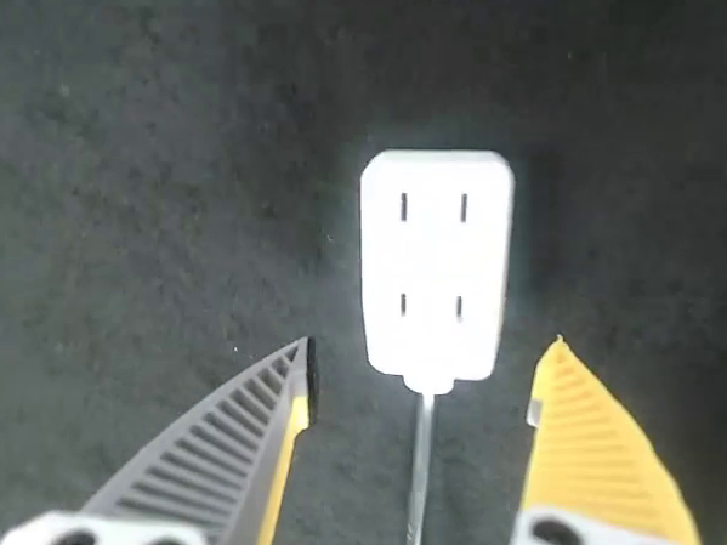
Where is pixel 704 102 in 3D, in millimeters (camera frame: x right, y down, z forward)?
(71, -35, 118)

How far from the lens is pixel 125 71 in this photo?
12.8cm

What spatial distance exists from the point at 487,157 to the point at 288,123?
4.8cm

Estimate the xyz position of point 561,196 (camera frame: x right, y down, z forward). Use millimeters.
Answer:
(45, -17, 127)

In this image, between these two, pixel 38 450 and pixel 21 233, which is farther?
pixel 38 450

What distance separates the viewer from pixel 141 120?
0.132 m

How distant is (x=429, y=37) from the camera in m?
0.119

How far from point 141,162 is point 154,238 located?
0.065 feet

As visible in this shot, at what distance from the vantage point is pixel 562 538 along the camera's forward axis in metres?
0.075

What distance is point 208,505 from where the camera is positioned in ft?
0.267

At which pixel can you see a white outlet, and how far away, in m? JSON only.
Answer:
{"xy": [437, 266], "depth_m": 0.113}

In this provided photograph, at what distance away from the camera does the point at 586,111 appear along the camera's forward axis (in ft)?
0.396

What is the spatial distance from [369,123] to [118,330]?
0.091 metres

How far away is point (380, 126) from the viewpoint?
126 mm

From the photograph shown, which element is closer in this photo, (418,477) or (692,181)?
(692,181)

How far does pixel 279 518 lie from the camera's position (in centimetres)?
17.1

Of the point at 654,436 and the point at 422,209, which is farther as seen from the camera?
the point at 654,436
